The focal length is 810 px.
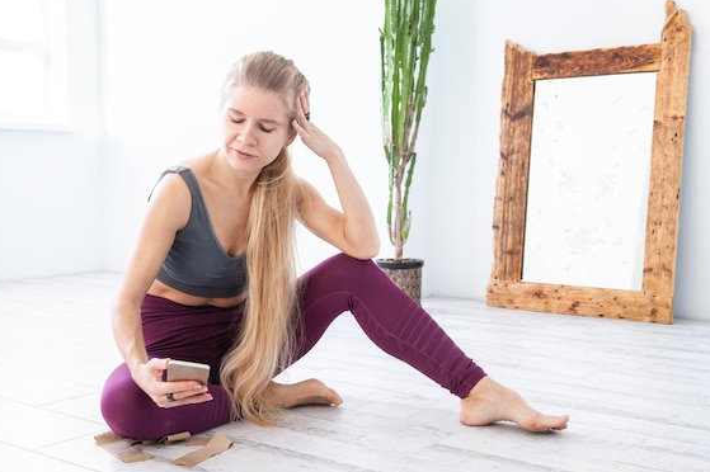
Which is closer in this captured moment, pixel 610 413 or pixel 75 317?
pixel 610 413

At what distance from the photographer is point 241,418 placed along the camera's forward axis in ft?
6.34

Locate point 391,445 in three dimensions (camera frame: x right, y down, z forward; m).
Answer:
(0.08, 0.45, 1.75)

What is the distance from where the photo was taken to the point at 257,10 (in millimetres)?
4228

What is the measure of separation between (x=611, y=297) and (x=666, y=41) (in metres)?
1.07

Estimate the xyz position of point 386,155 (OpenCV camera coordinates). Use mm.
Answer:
(139, -353, 3567)

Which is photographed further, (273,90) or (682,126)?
(682,126)

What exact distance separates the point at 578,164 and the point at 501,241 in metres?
0.48

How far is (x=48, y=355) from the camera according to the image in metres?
2.63

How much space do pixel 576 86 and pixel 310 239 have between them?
1.47 m

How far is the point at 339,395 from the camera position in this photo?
7.16 ft

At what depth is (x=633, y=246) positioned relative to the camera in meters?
3.40

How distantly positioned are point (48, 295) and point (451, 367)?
2657 mm

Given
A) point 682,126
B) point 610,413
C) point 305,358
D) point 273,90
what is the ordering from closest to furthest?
point 273,90, point 610,413, point 305,358, point 682,126

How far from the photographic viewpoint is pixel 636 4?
341 cm

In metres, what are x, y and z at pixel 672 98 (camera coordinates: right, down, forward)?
(1.29, -0.56, 3.31)

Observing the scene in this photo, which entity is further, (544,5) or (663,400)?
(544,5)

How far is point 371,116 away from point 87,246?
2.06m

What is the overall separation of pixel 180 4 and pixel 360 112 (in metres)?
1.37

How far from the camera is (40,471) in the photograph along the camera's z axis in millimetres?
1575

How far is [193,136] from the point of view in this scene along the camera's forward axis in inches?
179

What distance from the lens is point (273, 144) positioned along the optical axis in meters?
1.74

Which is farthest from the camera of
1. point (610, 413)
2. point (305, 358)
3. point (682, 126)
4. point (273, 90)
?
point (682, 126)
